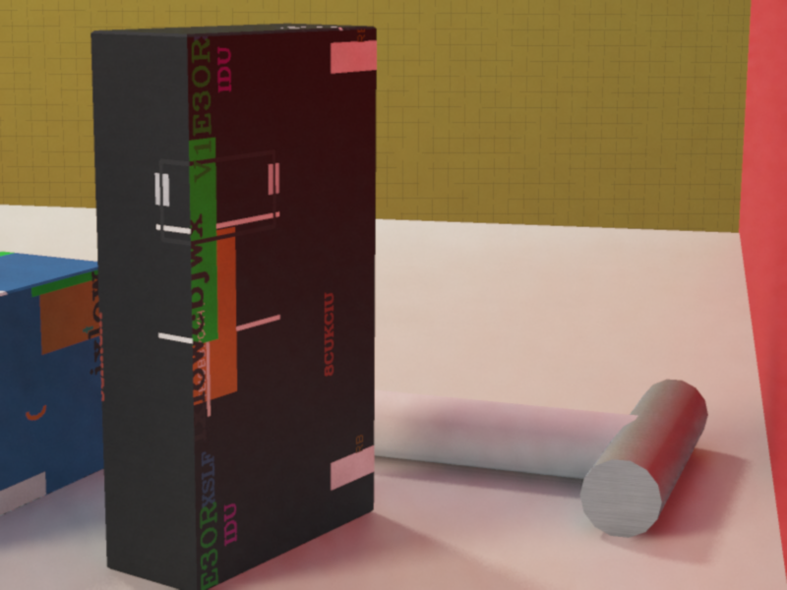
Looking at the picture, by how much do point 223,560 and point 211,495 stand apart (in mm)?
23

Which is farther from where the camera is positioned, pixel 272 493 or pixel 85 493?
pixel 85 493

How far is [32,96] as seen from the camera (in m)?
3.278

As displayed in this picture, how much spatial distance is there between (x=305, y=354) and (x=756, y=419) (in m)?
0.243

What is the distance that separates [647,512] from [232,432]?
0.141m

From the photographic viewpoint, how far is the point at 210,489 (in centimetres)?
46.6

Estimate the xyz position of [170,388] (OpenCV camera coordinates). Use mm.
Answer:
(-65, 27, 460)

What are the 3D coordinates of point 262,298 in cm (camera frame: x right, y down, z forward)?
(-4.0, 0.1, 47.6)

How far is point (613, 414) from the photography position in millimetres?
571

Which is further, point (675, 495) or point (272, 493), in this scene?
point (675, 495)

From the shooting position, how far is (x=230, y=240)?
46.0 centimetres

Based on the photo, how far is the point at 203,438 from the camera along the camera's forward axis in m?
0.461

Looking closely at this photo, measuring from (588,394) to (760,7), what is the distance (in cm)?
33.1

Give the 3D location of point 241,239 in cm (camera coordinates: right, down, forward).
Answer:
(-4.5, -1.6, 46.4)

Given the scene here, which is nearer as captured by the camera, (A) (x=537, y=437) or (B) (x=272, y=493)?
(B) (x=272, y=493)

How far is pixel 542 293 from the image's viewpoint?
0.910 metres

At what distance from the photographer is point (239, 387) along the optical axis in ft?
1.549

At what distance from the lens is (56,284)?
1.799 ft

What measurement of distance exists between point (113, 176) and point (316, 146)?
0.217 feet

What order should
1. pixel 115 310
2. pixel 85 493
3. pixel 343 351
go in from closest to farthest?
pixel 115 310 < pixel 343 351 < pixel 85 493

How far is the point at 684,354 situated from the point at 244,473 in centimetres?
34.5

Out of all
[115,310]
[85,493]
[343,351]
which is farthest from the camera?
[85,493]

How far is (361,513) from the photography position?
0.535 meters
